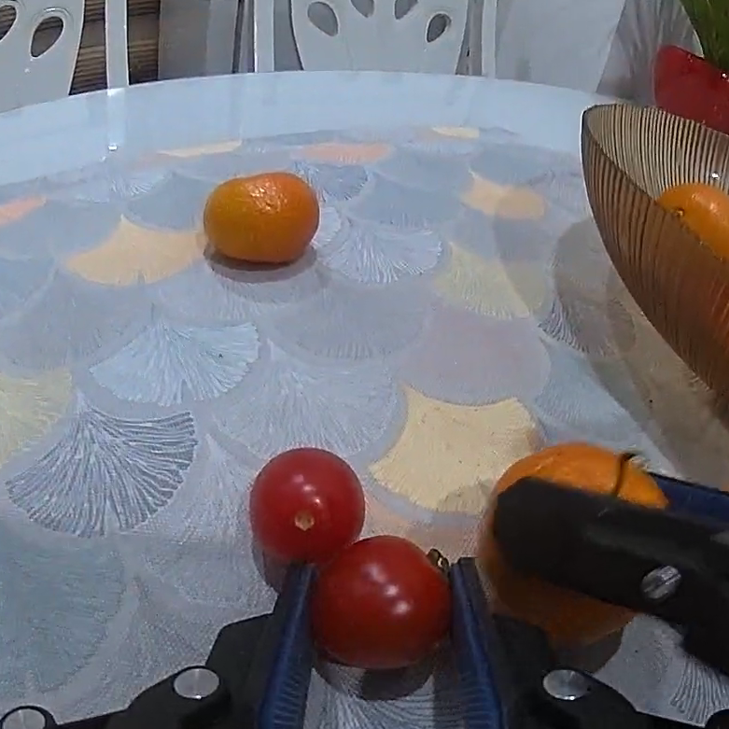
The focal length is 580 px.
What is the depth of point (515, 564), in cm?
10.8
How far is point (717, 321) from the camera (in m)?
0.16
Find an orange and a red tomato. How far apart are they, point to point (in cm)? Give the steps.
Orange: at (261, 217), depth ≈ 19.9 cm
Red tomato: at (380, 609), depth ≈ 11.1 cm
Difference across the image ≈ 12.2 cm
Depth difference = 19.9 - 11.1 = 8.8 cm
Distance = √(difference across the image² + depth difference²) = √(12.2² + 8.8²) = 15.0 cm
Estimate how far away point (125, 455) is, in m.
0.15
